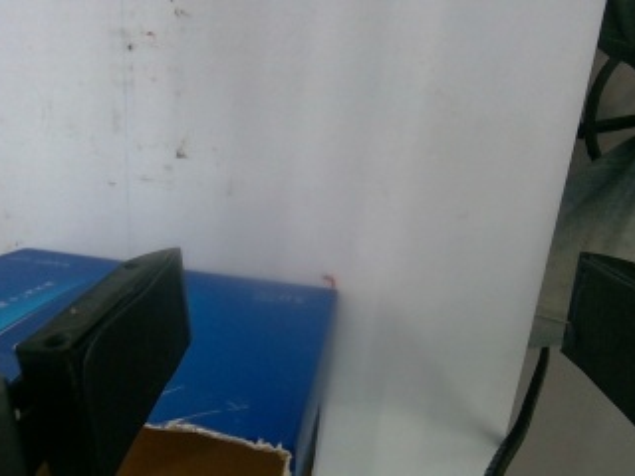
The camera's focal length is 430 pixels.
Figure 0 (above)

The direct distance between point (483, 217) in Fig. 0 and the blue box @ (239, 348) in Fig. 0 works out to 17.8 centimetres.
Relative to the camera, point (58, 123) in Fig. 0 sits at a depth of 30.9 centimetres.
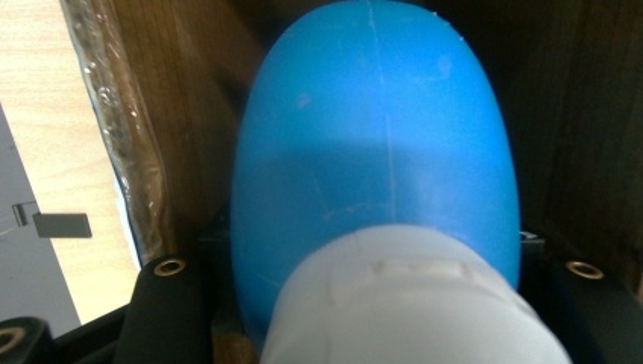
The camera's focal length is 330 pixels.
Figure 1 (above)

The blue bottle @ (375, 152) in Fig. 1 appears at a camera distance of 7.1 centimetres.
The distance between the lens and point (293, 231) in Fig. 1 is 7.4 centimetres.
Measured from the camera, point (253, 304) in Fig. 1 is 8.0 centimetres away.
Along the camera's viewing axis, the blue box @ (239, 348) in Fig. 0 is 22.4 centimetres out.
